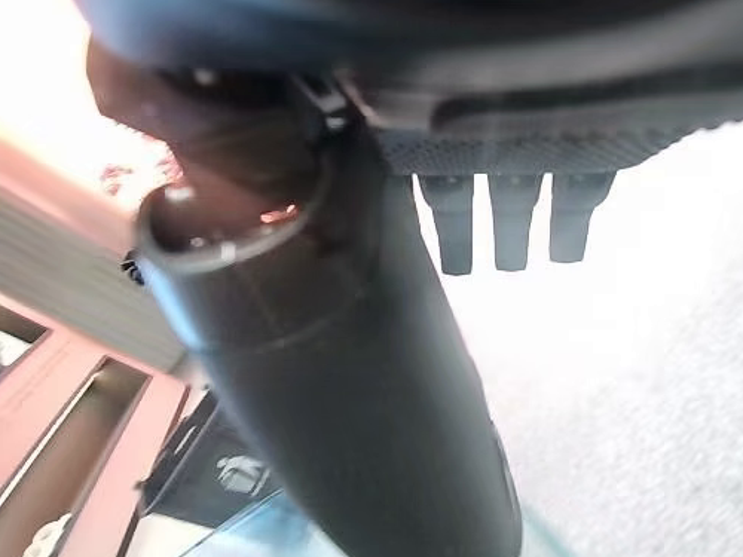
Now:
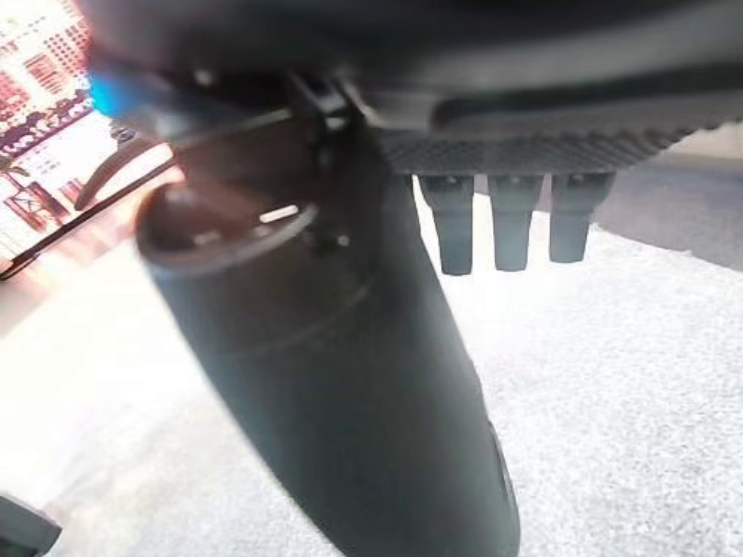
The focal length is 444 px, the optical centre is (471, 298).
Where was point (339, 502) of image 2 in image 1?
on the gripper
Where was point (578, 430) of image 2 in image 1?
out of view
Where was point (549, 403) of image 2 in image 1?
out of view
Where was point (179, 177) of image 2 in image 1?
on the gripper
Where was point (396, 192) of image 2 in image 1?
on the gripper
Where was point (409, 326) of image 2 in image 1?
on the gripper
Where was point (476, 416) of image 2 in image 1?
on the gripper
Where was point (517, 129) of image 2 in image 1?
on the gripper
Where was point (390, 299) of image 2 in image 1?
on the gripper
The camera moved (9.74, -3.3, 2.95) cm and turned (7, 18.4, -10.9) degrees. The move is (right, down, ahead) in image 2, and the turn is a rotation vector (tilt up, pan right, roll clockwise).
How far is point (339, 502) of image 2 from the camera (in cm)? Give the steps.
Same point in image 1: it moves with the camera, so can't triangulate
Estimated depth: about 7.0 cm
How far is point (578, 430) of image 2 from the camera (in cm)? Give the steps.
Same point in image 1: out of view, so can't triangulate
Estimated depth: about 47.3 cm
